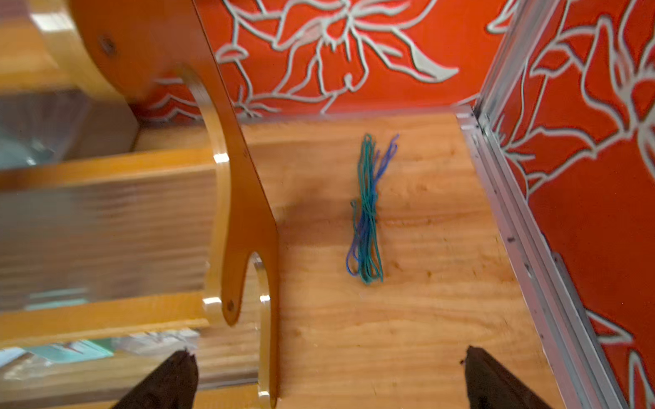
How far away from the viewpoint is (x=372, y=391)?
0.929ft

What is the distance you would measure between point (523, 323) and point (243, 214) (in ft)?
1.058

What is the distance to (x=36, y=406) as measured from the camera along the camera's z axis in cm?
29.1

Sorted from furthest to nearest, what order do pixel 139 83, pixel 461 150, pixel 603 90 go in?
pixel 461 150
pixel 603 90
pixel 139 83

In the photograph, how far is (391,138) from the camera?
1.546ft

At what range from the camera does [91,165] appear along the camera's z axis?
0.812 ft

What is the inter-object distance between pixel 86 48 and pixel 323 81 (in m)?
0.443

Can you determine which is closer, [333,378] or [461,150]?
[333,378]

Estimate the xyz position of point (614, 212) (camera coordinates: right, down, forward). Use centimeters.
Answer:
(30.6, 0.9, 29.7)

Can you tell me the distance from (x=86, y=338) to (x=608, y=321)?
18.97 inches

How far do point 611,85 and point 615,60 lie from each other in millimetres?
24

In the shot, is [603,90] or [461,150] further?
[461,150]

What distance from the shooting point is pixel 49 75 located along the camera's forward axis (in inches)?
3.51

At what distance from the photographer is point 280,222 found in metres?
0.396

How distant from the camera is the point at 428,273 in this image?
346mm

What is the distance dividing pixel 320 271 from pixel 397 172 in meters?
0.189

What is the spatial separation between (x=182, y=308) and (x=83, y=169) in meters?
0.166

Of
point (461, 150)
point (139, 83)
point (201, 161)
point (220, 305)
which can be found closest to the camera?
point (139, 83)

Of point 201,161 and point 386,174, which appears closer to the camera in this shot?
point 201,161

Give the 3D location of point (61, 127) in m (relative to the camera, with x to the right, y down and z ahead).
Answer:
(-0.325, -0.088, 0.343)

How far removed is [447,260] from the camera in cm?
35.4

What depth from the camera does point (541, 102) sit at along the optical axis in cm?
39.9

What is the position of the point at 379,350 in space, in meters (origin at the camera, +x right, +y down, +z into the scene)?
(0.056, 0.148, 0.303)
